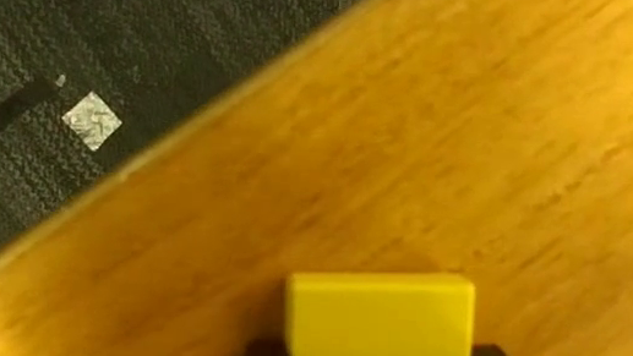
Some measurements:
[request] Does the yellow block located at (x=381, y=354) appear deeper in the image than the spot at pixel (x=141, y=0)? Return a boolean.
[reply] False
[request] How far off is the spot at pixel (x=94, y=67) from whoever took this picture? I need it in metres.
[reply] The camera is 1.014 m from the spot at pixel (x=94, y=67).
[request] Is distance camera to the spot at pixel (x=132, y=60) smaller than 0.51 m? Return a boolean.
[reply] False
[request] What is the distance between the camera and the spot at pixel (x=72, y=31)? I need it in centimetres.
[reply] Its depth is about 100.6 cm.
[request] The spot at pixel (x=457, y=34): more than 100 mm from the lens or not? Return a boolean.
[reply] True
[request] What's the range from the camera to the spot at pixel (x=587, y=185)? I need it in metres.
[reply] Roughly 0.173 m from the viewpoint.
